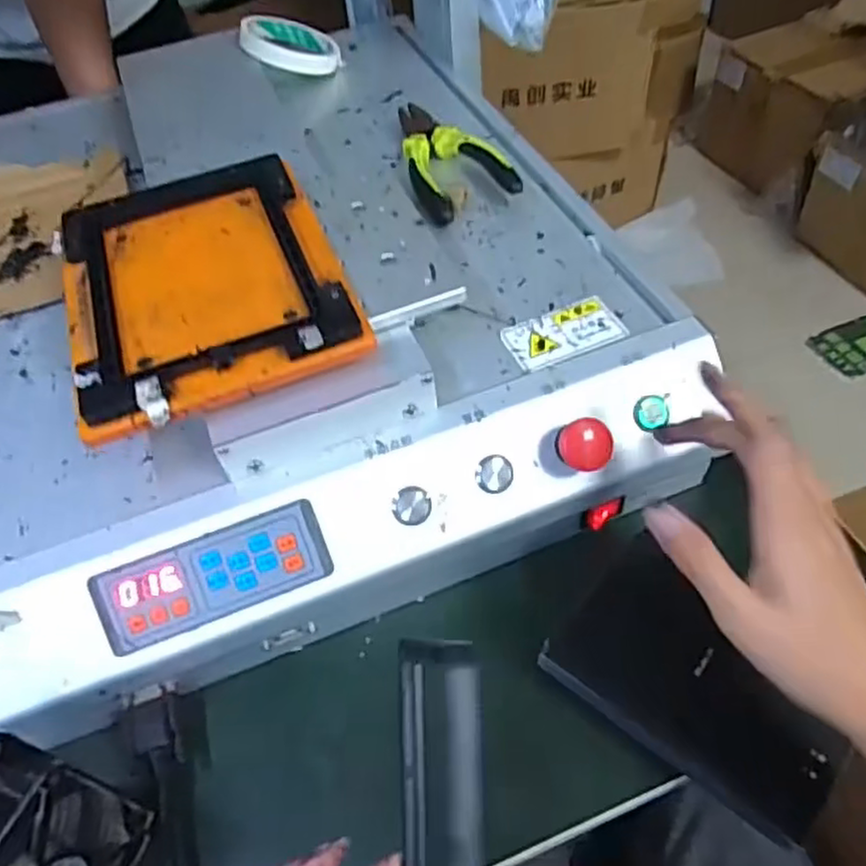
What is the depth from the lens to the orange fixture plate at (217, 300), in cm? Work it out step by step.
Edges: (69, 350), (342, 265)
Actual span across the line of sight ≈ 16.6 cm
Span in the image = √((342 - 69)² + (350 - 265)²) = 286 px
Focal length ≈ 710 px
Distance = focal length × actual span / span in the image = 710 × 16.6 / 286 = 41.2 cm
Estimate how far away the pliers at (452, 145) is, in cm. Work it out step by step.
Edges: (401, 106), (451, 222)
Actual span across the line of sight ≈ 9.7 cm
Span in the image = √((451 - 401)² + (222 - 106)²) = 126 px
Distance = focal length × actual span / span in the image = 710 × 9.7 / 126 = 54.7 cm
